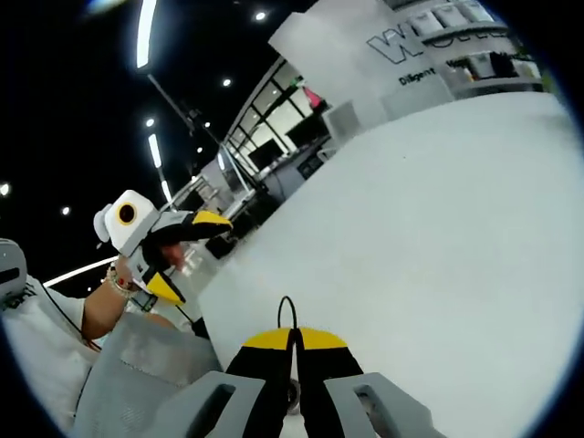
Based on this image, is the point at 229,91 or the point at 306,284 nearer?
the point at 306,284

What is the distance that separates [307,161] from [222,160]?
1.503 meters

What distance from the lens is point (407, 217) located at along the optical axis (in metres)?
0.254

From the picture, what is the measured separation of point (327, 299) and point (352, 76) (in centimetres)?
249.4

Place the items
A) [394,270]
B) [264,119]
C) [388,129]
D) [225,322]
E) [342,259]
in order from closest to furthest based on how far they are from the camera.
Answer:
[394,270]
[342,259]
[225,322]
[388,129]
[264,119]

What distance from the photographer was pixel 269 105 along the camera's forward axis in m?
3.217

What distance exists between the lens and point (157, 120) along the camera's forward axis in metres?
2.176

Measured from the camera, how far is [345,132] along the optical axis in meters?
1.535

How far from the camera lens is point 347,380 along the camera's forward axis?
5.0 centimetres

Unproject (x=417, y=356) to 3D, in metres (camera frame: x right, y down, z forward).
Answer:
(0.104, 0.105, 0.113)

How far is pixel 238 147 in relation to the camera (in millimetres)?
4615

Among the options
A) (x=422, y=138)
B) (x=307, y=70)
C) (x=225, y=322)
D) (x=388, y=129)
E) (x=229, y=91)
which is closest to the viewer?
(x=225, y=322)

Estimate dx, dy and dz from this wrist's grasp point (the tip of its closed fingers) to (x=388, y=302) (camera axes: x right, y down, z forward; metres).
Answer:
(0.096, 0.013, 0.053)

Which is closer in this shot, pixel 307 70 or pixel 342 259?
pixel 342 259

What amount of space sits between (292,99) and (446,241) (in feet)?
11.821

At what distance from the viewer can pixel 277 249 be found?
1.508ft

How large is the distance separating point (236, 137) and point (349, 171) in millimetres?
4734

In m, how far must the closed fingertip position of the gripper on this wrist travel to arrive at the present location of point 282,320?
0.149

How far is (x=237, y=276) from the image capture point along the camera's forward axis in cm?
48.4

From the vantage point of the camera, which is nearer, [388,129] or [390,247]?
[390,247]

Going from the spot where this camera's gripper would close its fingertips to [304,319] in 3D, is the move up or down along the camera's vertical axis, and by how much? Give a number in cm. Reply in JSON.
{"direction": "down", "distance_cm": 5.4}

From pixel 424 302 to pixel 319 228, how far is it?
281 mm

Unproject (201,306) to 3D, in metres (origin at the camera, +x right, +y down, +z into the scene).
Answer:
(-0.272, 0.216, 0.487)

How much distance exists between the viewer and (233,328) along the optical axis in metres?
0.312

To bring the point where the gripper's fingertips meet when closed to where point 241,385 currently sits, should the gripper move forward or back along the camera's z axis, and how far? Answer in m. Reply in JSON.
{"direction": "back", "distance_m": 0.079}

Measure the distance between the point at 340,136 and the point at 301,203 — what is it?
122.6 cm

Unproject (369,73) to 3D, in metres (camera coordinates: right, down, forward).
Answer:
(0.951, -2.022, 1.697)
